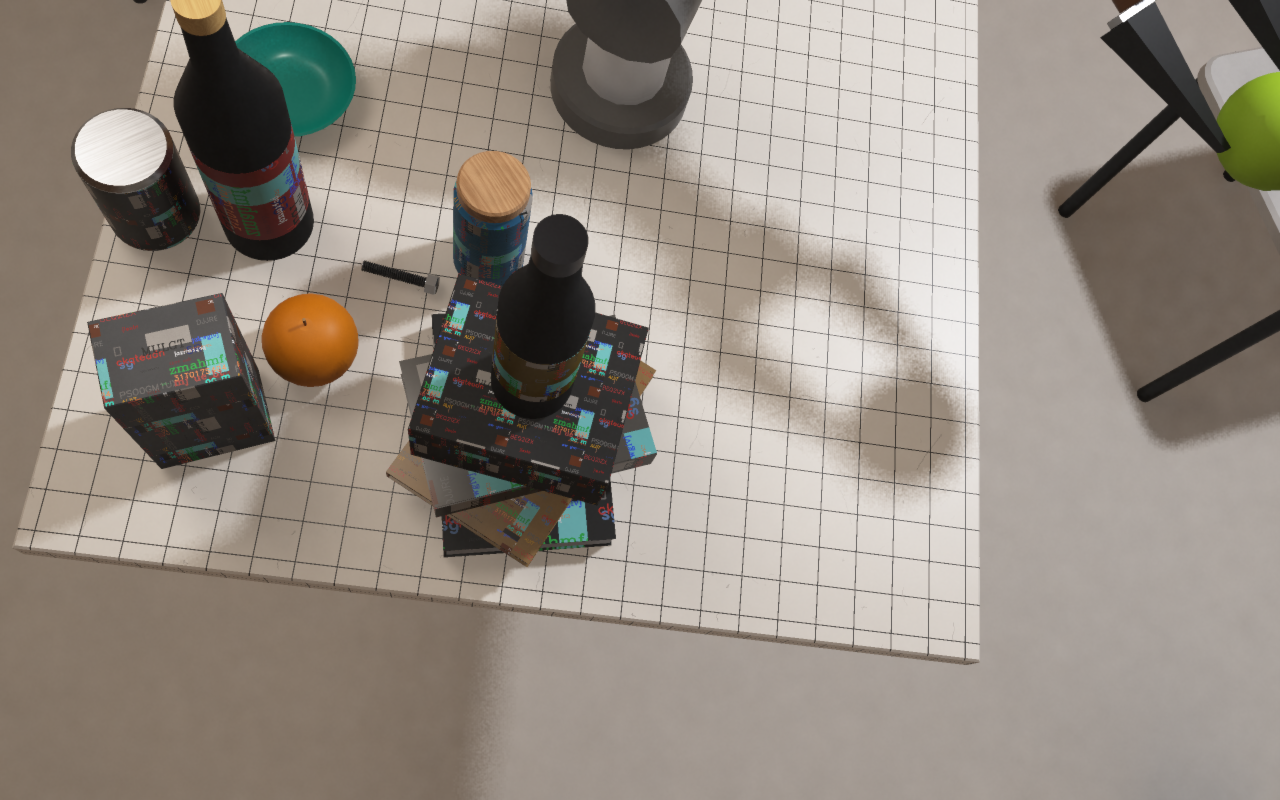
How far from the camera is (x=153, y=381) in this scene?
767 mm

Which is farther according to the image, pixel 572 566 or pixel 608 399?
pixel 572 566

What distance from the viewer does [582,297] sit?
0.672 m

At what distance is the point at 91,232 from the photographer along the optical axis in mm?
1860

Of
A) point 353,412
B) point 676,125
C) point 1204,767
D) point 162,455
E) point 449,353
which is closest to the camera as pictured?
point 449,353

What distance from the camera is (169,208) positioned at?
0.912m

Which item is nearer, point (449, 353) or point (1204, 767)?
point (449, 353)

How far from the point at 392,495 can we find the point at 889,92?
0.625 metres

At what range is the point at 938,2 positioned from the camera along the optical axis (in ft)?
3.860

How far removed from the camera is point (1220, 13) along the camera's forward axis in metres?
2.389

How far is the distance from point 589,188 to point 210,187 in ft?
1.094

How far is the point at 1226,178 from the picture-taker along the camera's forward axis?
7.390ft

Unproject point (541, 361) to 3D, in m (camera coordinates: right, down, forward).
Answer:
(-0.061, -0.024, 0.706)

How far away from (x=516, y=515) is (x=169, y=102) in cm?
49.0

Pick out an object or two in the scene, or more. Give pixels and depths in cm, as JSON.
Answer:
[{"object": "bowl", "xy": [304, 71], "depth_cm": 103.3}, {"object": "box", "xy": [511, 441], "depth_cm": 81.1}]

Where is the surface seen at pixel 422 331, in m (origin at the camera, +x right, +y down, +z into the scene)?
(-0.187, -0.059, 0.978)

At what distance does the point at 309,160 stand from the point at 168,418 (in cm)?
30.6

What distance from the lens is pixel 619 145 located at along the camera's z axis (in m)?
1.053
